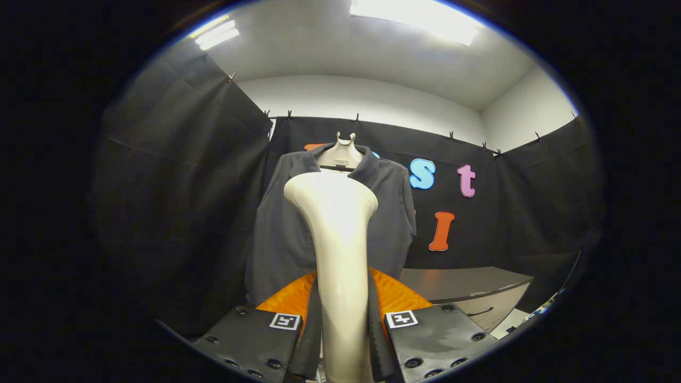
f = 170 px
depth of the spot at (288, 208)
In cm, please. 48.1 centimetres
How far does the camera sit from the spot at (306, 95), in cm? 219.3 centimetres
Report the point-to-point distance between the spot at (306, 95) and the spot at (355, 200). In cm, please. 281.2 centimetres
